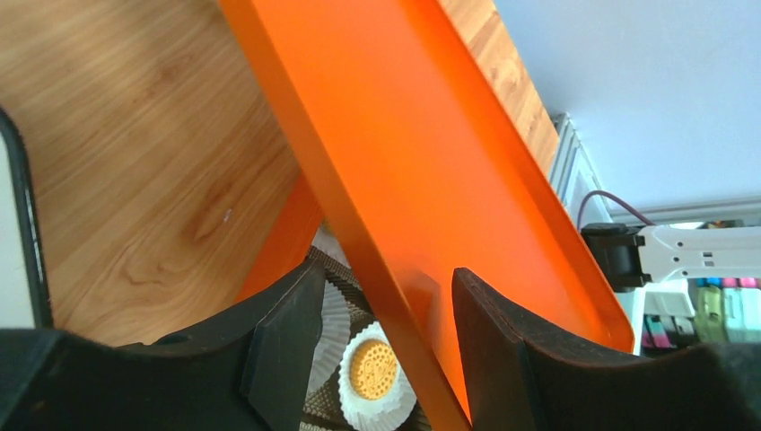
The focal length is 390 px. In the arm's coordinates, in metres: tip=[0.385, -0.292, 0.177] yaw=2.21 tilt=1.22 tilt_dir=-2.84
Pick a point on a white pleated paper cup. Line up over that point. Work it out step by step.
White pleated paper cup: at (336, 322)
Where the gripper would land: (385, 267)
Gap right in the picture ≈ 0.082 m, ignoring height (the point only appears left of the landing spot because of the viewpoint)
Gap up in the picture ≈ -0.029 m
Picture right, in the arm's axes = (cos(yaw), sin(yaw)) = (cos(2.21), sin(2.21)) = (-0.597, 0.803)
Picture up, in the arm's axes = (-sin(yaw), cos(yaw)) = (-0.803, -0.597)
Move = gap right × picture right + gap up × picture up = 0.082 × (-0.597, 0.803) + (-0.029) × (-0.803, -0.597) = (-0.026, 0.083) m
Target = tip + move = (0.385, -0.292) + (-0.026, 0.083) = (0.359, -0.209) m
Length of the move = √((-0.026)² + 0.083²) = 0.087 m
Lined up already (within 0.02 m)? 0.087 ≥ 0.02, so no
